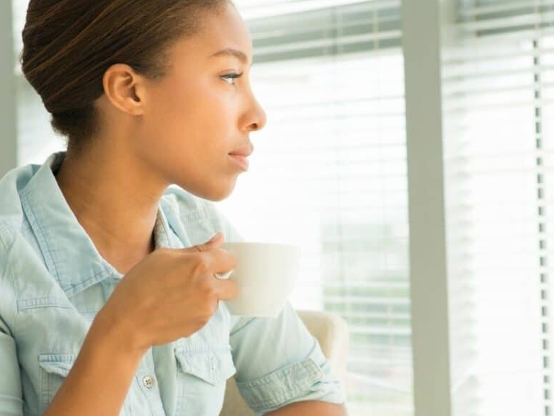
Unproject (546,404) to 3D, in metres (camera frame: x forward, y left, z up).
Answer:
(1.85, -0.62, -0.45)

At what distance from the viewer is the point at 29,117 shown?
263 centimetres

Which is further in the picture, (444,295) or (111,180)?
(444,295)

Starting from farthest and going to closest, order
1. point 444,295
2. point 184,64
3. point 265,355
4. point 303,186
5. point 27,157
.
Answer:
1. point 27,157
2. point 303,186
3. point 444,295
4. point 265,355
5. point 184,64

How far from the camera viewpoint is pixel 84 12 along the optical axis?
43.4 inches

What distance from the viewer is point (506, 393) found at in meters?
1.91

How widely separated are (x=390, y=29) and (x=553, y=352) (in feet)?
2.89

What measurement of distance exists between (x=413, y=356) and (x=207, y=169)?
0.96m

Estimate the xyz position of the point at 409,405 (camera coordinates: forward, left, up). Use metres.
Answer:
(2.03, -0.33, -0.50)

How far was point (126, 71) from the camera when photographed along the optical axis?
1128 millimetres

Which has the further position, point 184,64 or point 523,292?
point 523,292

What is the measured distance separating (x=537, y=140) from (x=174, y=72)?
108cm

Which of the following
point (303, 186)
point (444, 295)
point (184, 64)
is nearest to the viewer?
point (184, 64)

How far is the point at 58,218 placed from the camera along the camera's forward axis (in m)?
1.15

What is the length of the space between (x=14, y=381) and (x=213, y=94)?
0.45 metres

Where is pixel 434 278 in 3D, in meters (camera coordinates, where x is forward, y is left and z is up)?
(1.86, -0.36, -0.16)

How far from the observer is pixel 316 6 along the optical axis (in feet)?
7.10

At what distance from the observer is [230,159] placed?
45.0 inches

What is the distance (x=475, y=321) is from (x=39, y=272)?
1183mm

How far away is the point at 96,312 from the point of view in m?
1.14

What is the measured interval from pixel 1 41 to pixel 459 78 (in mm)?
1481

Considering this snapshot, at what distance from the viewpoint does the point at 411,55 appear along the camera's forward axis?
1.88 metres
